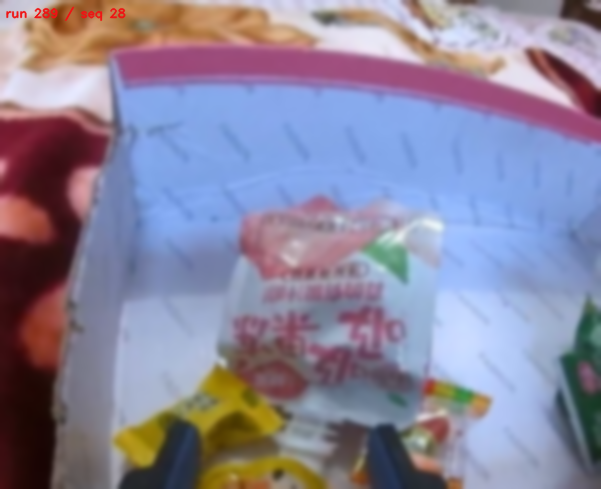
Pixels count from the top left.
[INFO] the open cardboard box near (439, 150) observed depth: 19.9 cm
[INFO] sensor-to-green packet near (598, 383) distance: 13.9 cm
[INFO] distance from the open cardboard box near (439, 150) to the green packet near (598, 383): 12.7 cm
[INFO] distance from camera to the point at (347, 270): 13.2 cm
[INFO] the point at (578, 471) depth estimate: 14.0 cm
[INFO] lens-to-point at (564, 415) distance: 15.8 cm
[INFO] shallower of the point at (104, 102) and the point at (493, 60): the point at (104, 102)
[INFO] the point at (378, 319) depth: 12.4 cm
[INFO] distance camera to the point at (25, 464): 10.6 cm
